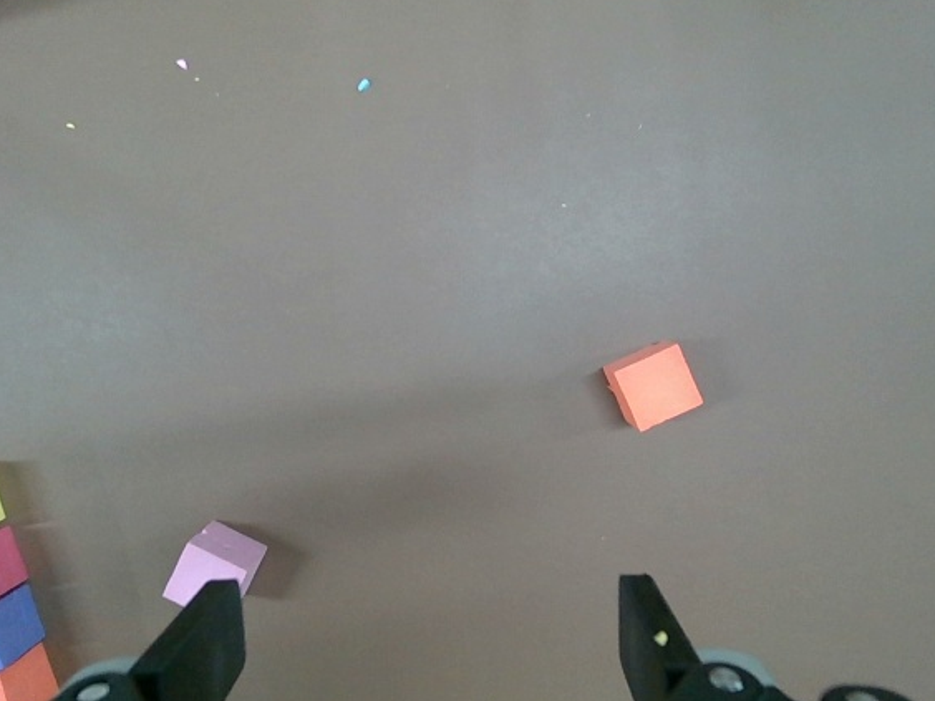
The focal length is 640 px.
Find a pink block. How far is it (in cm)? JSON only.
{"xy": [218, 552], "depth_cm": 59.5}
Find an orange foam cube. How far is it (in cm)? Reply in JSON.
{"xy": [654, 386], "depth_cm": 56.3}
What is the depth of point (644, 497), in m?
0.63
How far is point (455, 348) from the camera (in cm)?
62.5
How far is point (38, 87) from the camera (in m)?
0.62
